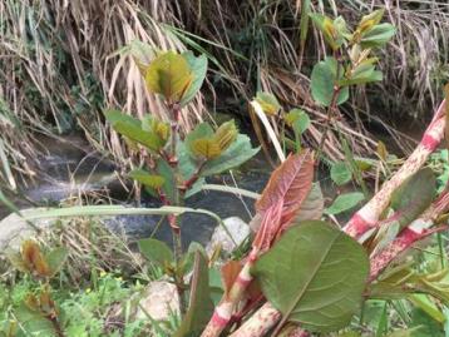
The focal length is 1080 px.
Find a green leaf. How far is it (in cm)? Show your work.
Location: (315, 276)
Opposite edges: (274, 247), (359, 307)
Size in pixels = √((359 - 274)² + (307 - 247)²) = 104 px
Real size ≈ 6.9 cm
Distance = focal length · real size / size in pixels = 1080 · 6.9 / 104 = 71.7 cm
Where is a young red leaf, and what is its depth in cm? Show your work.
Location: (284, 196)
Opposite edges: (257, 247), (307, 150)
Size in pixels = √((307 - 257)² + (247 - 150)²) = 109 px
Real size ≈ 7.3 cm
Distance = focal length · real size / size in pixels = 1080 · 7.3 / 109 = 72.3 cm
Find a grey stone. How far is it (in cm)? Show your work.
Location: (158, 301)
Opposite edges: (138, 318), (174, 288)
Size in pixels = √((174 - 138)² + (318 - 288)²) = 47 px
Real size ≈ 7.5 cm
Distance = focal length · real size / size in pixels = 1080 · 7.5 / 47 = 172.3 cm
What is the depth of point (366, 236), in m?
0.74
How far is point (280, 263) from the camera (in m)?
0.70
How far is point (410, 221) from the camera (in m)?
0.75
